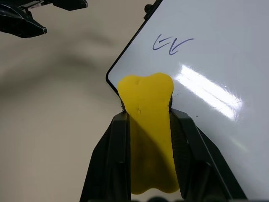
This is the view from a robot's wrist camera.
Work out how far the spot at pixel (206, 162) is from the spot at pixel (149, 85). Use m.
Around 0.057 m

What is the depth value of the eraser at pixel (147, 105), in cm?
Around 9.7 cm

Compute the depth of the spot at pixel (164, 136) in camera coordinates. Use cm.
Around 9.0 cm

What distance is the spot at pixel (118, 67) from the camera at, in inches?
Around 8.8 in

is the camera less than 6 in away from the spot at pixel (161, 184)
Yes

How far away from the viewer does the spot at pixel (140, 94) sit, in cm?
Around 10.2 cm

